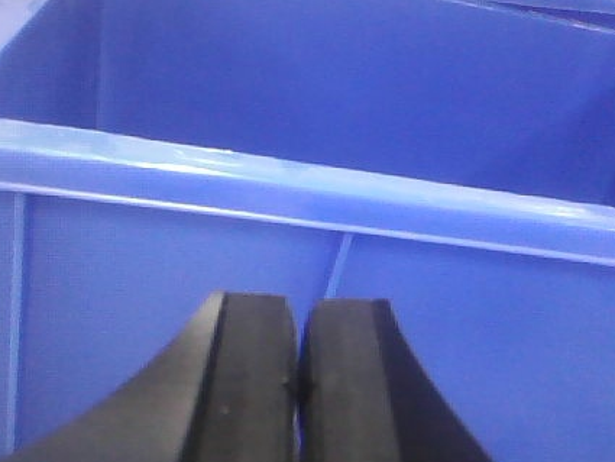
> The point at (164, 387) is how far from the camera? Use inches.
3.3
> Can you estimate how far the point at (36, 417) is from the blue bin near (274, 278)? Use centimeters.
10.7
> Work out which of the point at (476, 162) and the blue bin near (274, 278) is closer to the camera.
blue bin near (274, 278)
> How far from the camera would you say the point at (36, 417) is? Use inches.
10.6
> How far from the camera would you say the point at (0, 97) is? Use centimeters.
26.3
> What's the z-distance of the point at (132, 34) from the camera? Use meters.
0.513
